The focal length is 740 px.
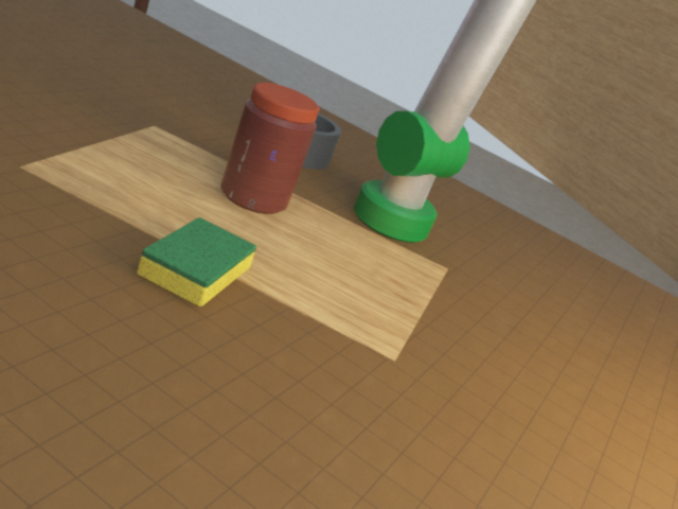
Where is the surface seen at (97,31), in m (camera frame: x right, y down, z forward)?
(-0.371, -0.343, 1.145)

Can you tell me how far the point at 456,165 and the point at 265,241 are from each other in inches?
9.78

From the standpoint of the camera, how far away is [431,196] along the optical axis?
40.13 inches

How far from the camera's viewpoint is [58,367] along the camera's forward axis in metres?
0.476

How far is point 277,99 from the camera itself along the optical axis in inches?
28.72

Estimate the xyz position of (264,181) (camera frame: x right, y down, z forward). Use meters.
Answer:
(-0.076, -0.073, 0.753)

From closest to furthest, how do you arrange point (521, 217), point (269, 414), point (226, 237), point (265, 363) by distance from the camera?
point (269, 414)
point (265, 363)
point (226, 237)
point (521, 217)

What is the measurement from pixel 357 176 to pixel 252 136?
0.890 ft

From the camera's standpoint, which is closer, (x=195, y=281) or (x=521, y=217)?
(x=195, y=281)

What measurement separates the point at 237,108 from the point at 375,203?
325 millimetres

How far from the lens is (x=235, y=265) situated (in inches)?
24.54

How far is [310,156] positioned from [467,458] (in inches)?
19.59

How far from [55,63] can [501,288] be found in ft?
2.064

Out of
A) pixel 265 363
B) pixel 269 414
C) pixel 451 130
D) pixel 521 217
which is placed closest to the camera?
pixel 269 414

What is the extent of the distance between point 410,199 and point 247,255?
262 mm

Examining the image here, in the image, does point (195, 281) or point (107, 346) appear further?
point (195, 281)

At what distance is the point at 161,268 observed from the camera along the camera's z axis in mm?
586

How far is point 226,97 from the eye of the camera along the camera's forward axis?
1.084 meters

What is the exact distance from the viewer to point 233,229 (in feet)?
2.378

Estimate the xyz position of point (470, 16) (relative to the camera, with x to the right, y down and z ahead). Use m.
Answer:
(0.133, -0.240, 0.751)

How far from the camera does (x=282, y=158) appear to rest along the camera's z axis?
74.4 cm

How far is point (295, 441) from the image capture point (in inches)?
19.43
